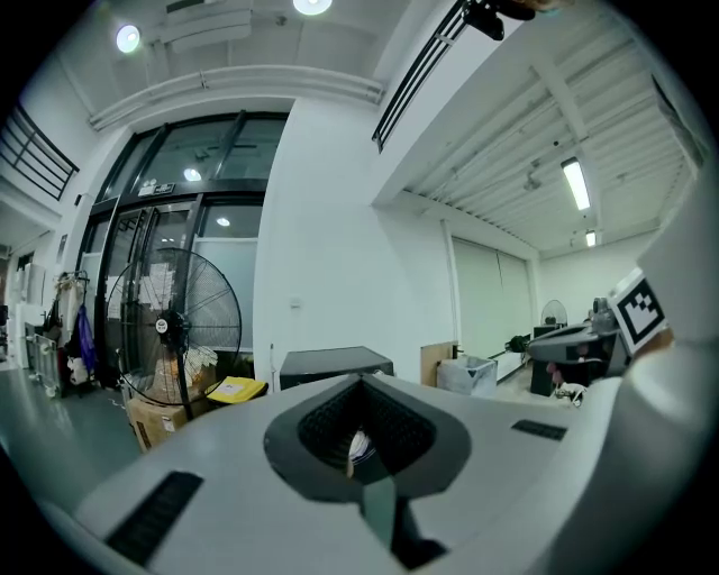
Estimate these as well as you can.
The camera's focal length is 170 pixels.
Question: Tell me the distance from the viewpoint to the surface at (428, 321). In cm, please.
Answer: 180 cm

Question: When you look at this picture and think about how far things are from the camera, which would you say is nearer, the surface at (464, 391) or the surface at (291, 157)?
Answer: the surface at (464, 391)

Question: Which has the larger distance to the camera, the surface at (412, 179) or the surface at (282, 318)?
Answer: the surface at (412, 179)

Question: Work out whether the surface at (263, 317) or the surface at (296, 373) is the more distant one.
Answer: the surface at (263, 317)

